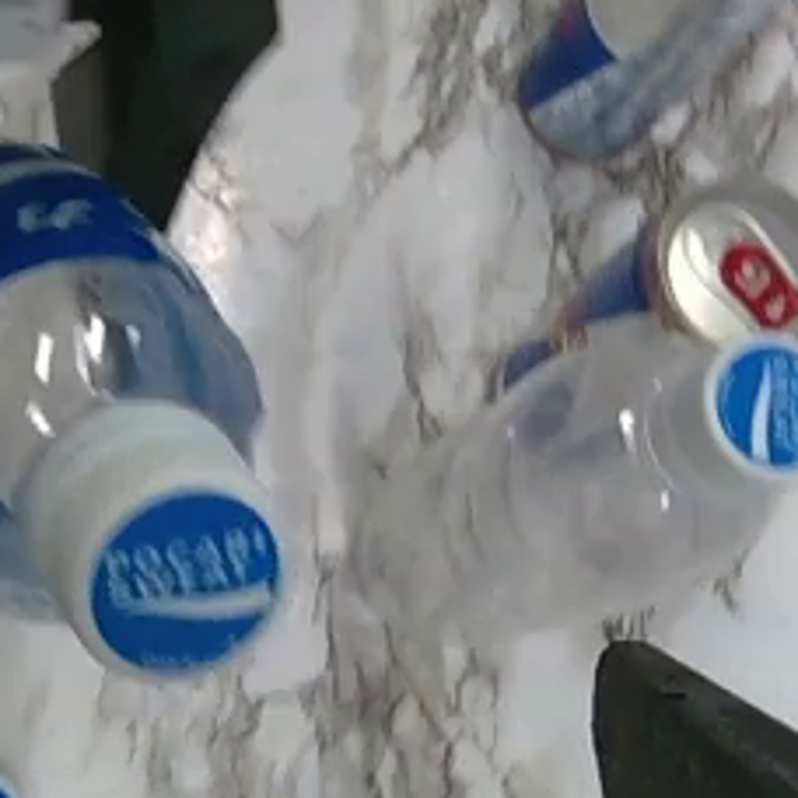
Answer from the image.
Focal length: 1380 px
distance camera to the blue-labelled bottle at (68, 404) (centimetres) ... 19.3
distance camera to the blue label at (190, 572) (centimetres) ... 16.4
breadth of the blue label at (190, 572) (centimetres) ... 2.3
